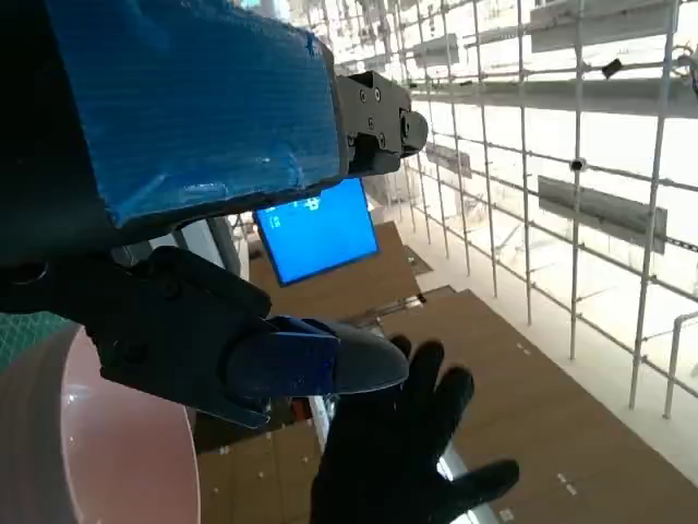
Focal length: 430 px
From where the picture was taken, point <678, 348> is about 2.75 meters away.
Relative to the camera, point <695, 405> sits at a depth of 2.66 meters.
